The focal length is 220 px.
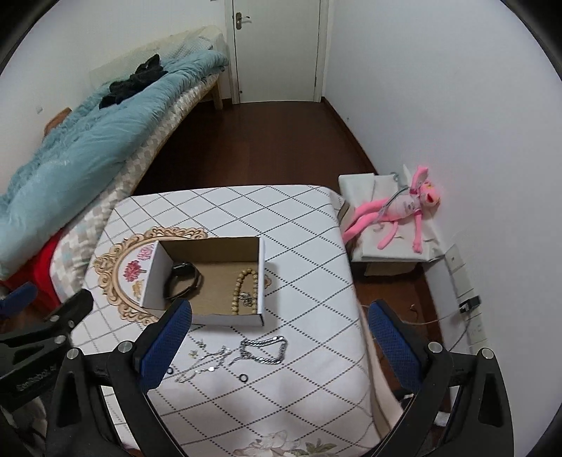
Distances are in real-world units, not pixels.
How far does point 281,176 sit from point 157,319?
106.3 cm

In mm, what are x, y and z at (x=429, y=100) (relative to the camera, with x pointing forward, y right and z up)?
(547, 575, 530)

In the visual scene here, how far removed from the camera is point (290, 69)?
1.67m

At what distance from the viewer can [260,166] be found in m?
1.28

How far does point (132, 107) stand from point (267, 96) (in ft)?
5.57

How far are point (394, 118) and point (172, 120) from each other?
1088mm

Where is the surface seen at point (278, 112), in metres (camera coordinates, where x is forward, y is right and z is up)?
(1.790, -0.009, 1.187)

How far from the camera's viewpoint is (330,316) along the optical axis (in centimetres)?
32.6

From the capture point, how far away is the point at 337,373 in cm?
27.1

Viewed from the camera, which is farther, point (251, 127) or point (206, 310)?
point (251, 127)

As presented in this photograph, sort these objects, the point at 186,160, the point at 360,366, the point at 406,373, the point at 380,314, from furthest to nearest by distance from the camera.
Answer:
1. the point at 186,160
2. the point at 360,366
3. the point at 380,314
4. the point at 406,373

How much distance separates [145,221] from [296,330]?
410 mm

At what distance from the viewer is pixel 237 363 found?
28.3cm

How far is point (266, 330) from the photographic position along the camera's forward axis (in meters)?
0.32

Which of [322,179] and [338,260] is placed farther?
[322,179]

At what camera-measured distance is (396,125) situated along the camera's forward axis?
831 mm

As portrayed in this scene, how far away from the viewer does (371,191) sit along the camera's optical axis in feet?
2.78

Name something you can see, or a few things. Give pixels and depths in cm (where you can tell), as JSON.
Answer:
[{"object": "black wristband", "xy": [183, 285], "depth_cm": 35.3}, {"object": "open cardboard box", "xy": [260, 281], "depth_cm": 28.5}, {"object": "door", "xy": [278, 49]}, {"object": "pink plush toy", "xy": [397, 207], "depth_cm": 72.9}, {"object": "heavy silver chain", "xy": [263, 350]}, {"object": "beige bead bracelet", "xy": [242, 288]}]
